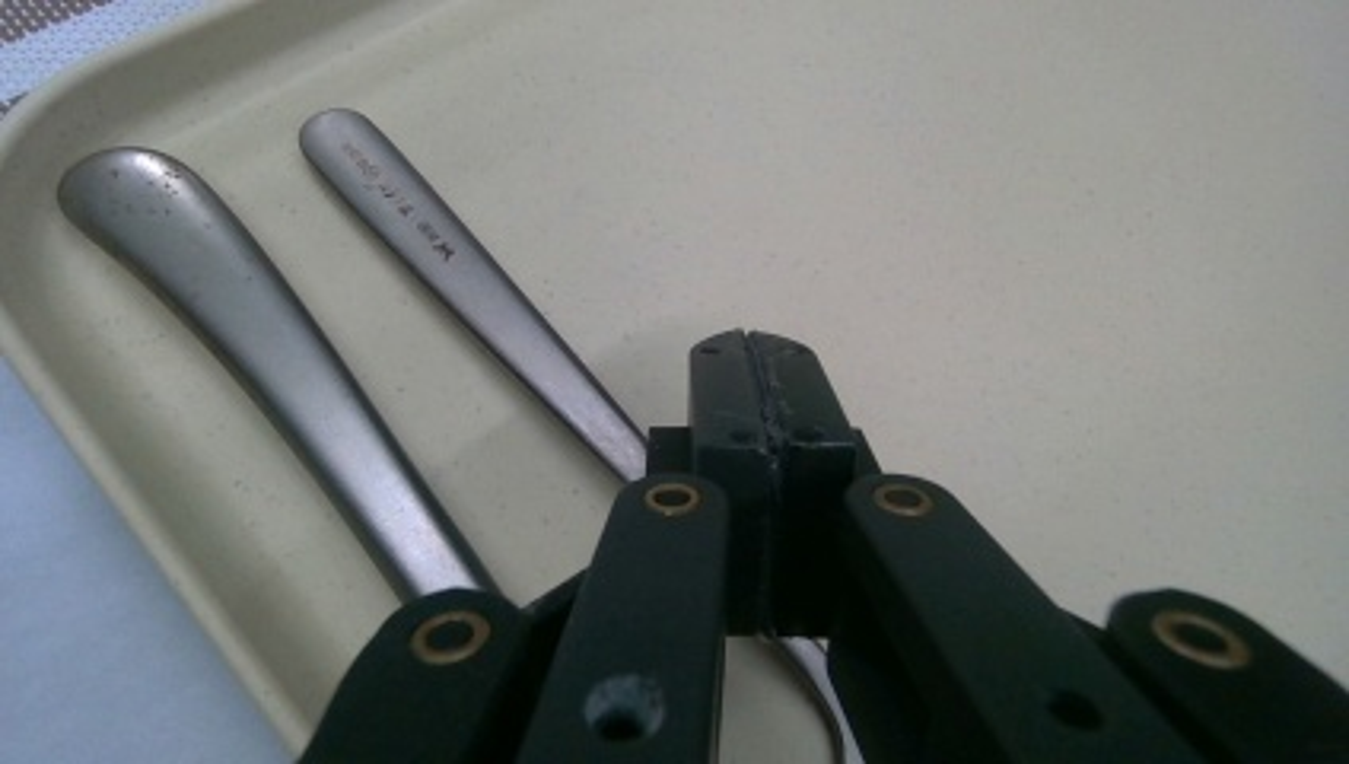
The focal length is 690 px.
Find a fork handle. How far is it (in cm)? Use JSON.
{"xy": [462, 288], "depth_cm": 11.6}
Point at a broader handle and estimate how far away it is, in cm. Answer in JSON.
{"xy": [240, 319], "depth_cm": 10.1}
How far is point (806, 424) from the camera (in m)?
0.081
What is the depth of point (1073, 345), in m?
0.134
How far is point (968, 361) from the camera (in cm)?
12.9
